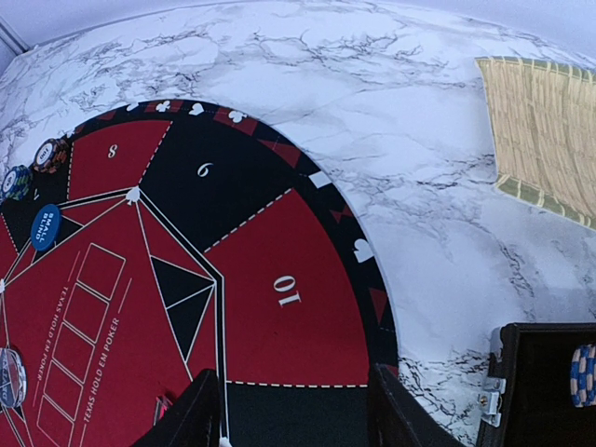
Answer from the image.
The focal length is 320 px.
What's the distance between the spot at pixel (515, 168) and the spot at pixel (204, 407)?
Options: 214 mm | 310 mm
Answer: 214 mm
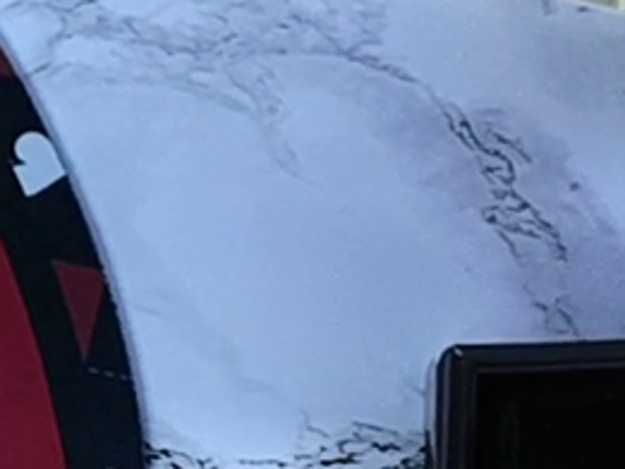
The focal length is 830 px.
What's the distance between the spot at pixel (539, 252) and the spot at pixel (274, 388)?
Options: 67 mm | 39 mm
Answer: 67 mm
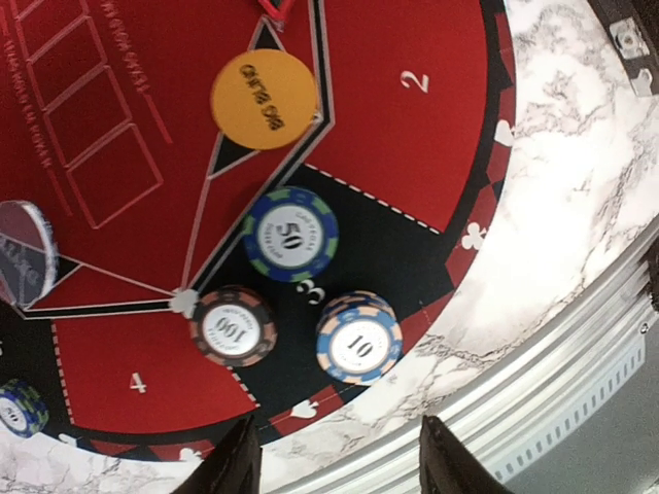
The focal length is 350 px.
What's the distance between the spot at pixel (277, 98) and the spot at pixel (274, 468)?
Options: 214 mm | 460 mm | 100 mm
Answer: 214 mm
